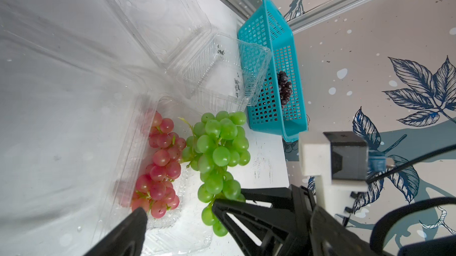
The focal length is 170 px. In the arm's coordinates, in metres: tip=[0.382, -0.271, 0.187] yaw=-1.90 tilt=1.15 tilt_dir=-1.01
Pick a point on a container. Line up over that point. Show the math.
Container: pixel (151, 0)
Spot straight below the gripper: (105, 196)
Error right in the image: about 0.008 m
Error up in the image: about 0.276 m
Image right, in the arm's axes = (cos(yaw), sin(yaw)) = (cos(-1.90), sin(-1.90)) = (-0.323, -0.946)
Image up, in the arm's axes = (-sin(yaw), cos(yaw)) = (0.946, -0.323)
Move = error right * image right + error up * image up = 0.008 * (-0.323, -0.946) + 0.276 * (0.946, -0.323) = (0.259, -0.097) m
Goal = tip + move = (0.382, -0.271) + (0.259, -0.097) = (0.641, -0.368) m
Length of the move = sqrt(0.259^2 + (-0.097)^2) = 0.277 m
Already lined up (within 0.02 m)? 0.277 >= 0.02, so no
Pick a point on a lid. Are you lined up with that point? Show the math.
Lid: pixel (69, 107)
Spot straight below the gripper: (105, 196)
Error right in the image: about -0.050 m
Error up in the image: about 0.084 m
Image right, in the arm's axes = (cos(yaw), sin(yaw)) = (cos(-1.90), sin(-1.90)) = (-0.323, -0.946)
Image up, in the arm's axes = (-sin(yaw), cos(yaw)) = (0.946, -0.323)
Move = error right * image right + error up * image up = -0.050 * (-0.323, -0.946) + 0.084 * (0.946, -0.323) = (0.096, 0.020) m
Goal = tip + move = (0.382, -0.271) + (0.096, 0.020) = (0.478, -0.251) m
Length of the move = sqrt(0.096^2 + 0.020^2) = 0.098 m
Lined up (within 0.02 m)? 0.098 >= 0.02, so no
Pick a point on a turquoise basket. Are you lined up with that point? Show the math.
Turquoise basket: pixel (266, 30)
Spot straight below the gripper: (105, 196)
Error right in the image: about 0.236 m
Error up in the image: about 0.337 m
Image right, in the arm's axes = (cos(yaw), sin(yaw)) = (cos(-1.90), sin(-1.90)) = (-0.323, -0.946)
Image up, in the arm's axes = (-sin(yaw), cos(yaw)) = (0.946, -0.323)
Move = error right * image right + error up * image up = 0.236 * (-0.323, -0.946) + 0.337 * (0.946, -0.323) = (0.243, -0.332) m
Goal = tip + move = (0.382, -0.271) + (0.243, -0.332) = (0.625, -0.603) m
Length of the move = sqrt(0.243^2 + (-0.332)^2) = 0.411 m
Lined up (within 0.02 m)? 0.411 >= 0.02, so no
